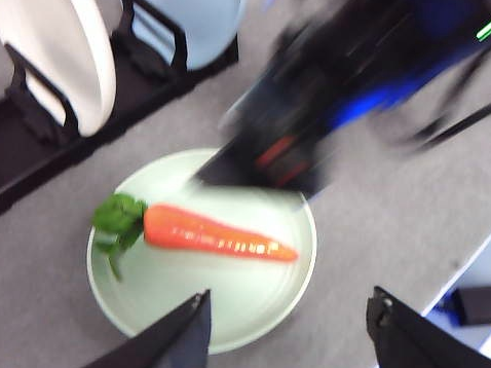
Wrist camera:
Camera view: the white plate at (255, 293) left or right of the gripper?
Left, I think.
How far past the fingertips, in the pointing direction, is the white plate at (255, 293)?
25.8 centimeters more.
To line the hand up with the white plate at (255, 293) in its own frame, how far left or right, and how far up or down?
It's 3.3 centimeters left and 14.5 centimeters down.
